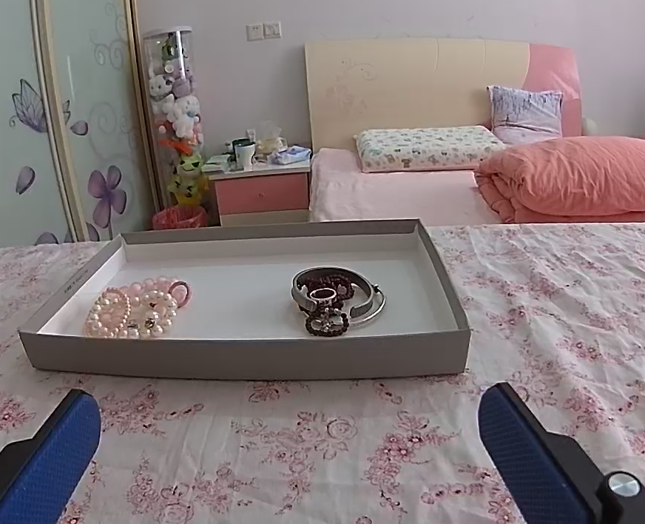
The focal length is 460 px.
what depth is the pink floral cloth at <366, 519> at 196 millimetres.
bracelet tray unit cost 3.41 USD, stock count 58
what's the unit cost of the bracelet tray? The bracelet tray costs 3.41 USD per unit.
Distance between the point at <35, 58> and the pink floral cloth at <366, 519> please 1752 millimetres.
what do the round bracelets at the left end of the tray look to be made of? They look like pearl-style beads.
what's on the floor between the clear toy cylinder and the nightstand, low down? a small trash bin
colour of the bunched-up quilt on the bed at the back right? coral pink
